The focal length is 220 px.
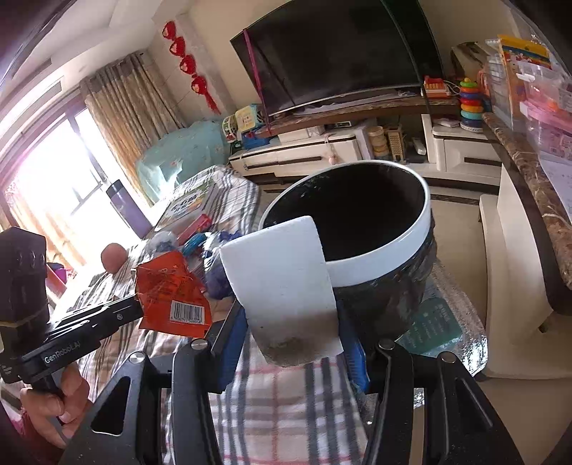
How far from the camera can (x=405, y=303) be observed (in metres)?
0.195

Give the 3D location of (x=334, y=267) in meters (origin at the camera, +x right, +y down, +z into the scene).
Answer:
(0.034, 0.016, 0.164)

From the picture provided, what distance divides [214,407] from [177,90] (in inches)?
100.55

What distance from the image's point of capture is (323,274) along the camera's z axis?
10.0cm

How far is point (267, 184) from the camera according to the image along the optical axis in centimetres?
159.7

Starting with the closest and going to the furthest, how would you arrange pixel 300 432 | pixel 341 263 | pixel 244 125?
pixel 300 432, pixel 341 263, pixel 244 125

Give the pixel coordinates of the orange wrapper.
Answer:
(171, 297)

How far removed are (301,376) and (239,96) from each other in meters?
1.934

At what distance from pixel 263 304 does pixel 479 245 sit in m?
0.805

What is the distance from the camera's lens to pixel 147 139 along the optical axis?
1716mm

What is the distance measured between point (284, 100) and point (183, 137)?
0.929 meters

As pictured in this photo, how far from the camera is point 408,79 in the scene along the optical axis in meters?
0.744

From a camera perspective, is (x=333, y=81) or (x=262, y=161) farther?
(x=262, y=161)

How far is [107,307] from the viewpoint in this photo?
93 mm

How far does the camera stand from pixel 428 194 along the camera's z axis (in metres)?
0.173

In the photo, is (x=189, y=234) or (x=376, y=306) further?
(x=189, y=234)

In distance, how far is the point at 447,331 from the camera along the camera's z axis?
26.3 centimetres

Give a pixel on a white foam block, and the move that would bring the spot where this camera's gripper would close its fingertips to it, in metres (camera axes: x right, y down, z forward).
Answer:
(282, 279), offset (-0.005, -0.021, -0.029)

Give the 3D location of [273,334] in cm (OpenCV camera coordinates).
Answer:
(-0.8, 4.6, 10.6)
